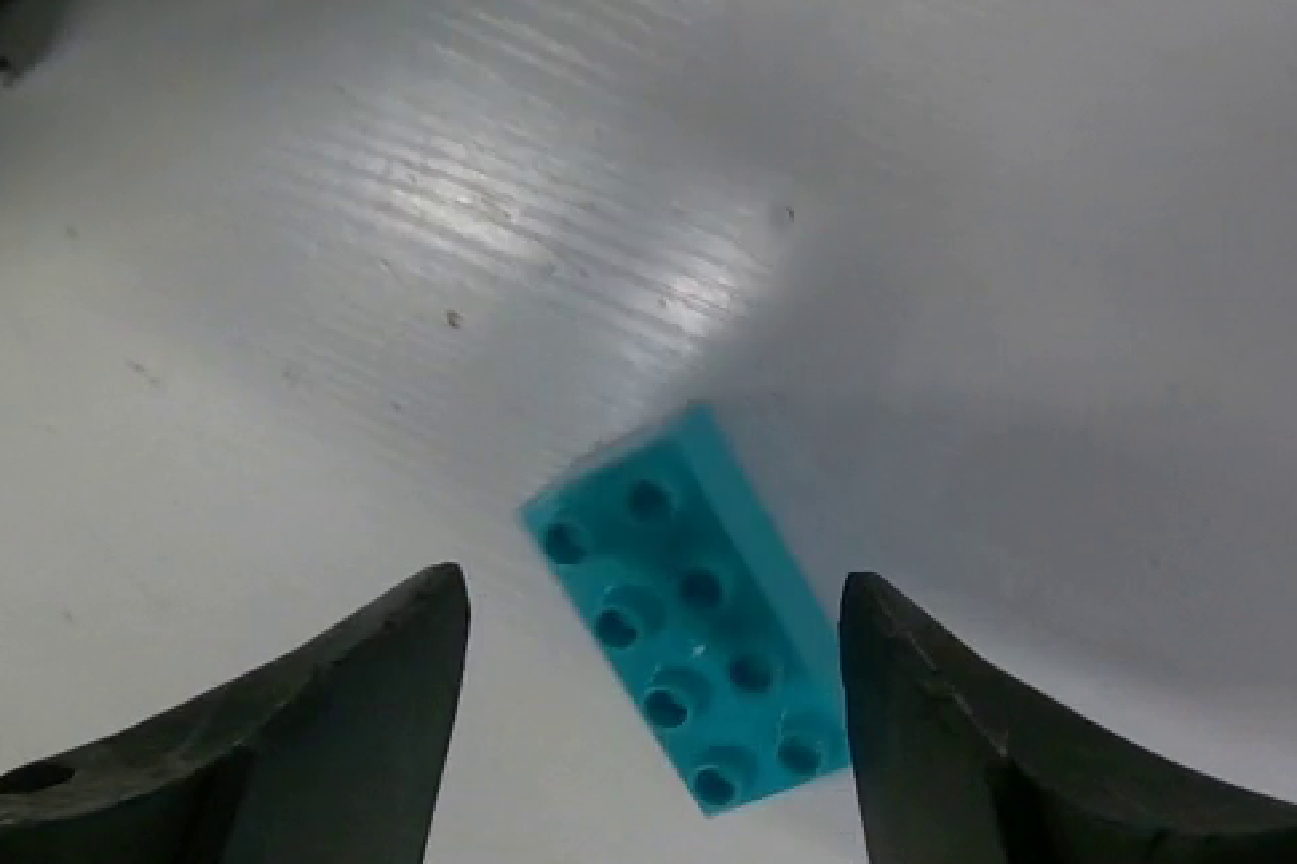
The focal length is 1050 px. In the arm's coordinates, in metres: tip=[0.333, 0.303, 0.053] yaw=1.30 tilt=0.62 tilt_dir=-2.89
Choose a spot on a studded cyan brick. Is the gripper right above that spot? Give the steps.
Studded cyan brick: at (693, 608)
Where the gripper would land: (700, 536)
Gap right in the image ≈ -0.001 m
Gap up in the image ≈ -0.013 m
Image right, in the arm's axes = (cos(yaw), sin(yaw)) = (cos(1.30), sin(1.30)) = (0.267, 0.964)
Image up, in the arm's axes = (-sin(yaw), cos(yaw)) = (-0.964, 0.267)
Move = gap right · image right + gap up · image up = -0.001 · (0.267, 0.964) + (-0.013) · (-0.964, 0.267) = (0.012, -0.004) m
New position = tip + move = (0.333, 0.303) + (0.012, -0.004) = (0.345, 0.299) m
Distance to move = √(0.012² + (-0.004)²) = 0.013 m
Lined up (within 0.02 m)? 0.013 < 0.02, so yes
